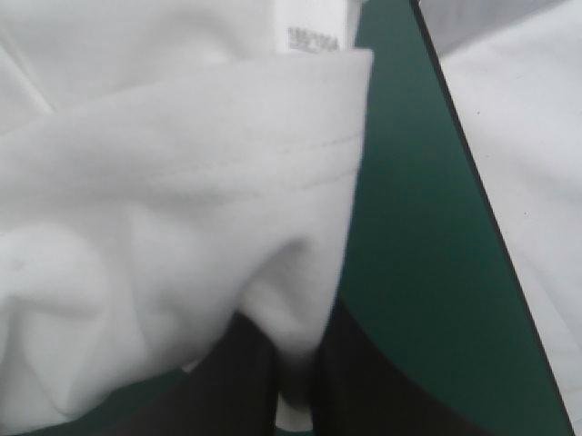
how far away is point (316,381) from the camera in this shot 0.093 m
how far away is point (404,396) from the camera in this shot 0.070 m
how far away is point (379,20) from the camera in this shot 0.161 m
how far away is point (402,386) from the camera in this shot 0.073 m
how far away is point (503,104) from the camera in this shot 0.231 m
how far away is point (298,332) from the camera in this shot 0.094 m
